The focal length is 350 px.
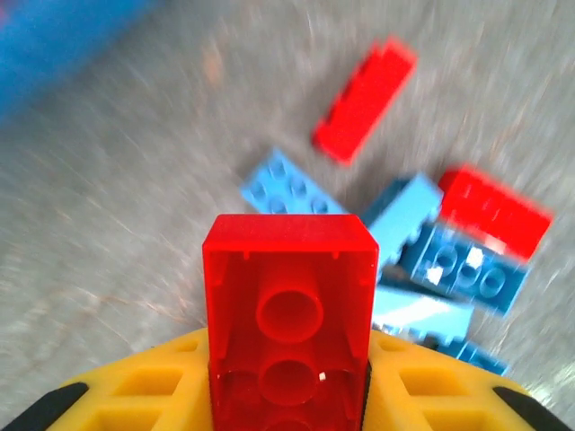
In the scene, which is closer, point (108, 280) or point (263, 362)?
point (263, 362)

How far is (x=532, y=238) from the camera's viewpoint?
205 millimetres

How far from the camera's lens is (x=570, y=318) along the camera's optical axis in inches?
9.12

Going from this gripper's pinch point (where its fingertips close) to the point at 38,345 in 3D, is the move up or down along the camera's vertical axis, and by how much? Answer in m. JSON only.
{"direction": "down", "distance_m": 0.044}

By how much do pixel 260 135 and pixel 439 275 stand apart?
131 millimetres

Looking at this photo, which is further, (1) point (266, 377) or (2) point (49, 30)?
(2) point (49, 30)

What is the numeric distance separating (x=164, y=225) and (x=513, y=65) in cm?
23.3

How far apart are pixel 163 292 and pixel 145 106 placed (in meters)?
0.111

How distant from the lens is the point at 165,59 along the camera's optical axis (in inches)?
7.96

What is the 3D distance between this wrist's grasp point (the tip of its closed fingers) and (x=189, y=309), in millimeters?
139

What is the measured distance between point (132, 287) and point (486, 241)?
21.3 centimetres

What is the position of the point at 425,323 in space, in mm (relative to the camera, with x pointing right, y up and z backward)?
(78, -59, -193)

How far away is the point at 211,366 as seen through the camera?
0.070 metres

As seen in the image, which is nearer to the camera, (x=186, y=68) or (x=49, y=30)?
(x=49, y=30)

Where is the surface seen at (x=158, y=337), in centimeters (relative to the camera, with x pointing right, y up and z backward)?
(-7.7, -7.5, -21.8)

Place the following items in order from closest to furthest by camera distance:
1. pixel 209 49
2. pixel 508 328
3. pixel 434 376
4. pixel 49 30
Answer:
pixel 434 376 → pixel 49 30 → pixel 209 49 → pixel 508 328

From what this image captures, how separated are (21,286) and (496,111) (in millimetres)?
308

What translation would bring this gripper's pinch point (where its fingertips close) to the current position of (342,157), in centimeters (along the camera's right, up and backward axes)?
(3.0, 6.5, -8.9)

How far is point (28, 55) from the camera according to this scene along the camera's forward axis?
0.512 ft

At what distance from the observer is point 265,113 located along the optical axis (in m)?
0.208

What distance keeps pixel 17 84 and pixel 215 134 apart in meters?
0.097

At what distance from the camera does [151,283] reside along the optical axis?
214mm

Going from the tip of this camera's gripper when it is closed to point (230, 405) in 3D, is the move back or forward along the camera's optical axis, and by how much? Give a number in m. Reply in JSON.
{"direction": "back", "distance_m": 0.019}

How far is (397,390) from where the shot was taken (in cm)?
6.2

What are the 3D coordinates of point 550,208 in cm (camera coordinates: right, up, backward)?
(17.1, 0.5, -22.4)

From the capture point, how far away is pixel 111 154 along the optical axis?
0.206 m

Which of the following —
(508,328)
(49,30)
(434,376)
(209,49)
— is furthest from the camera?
(508,328)
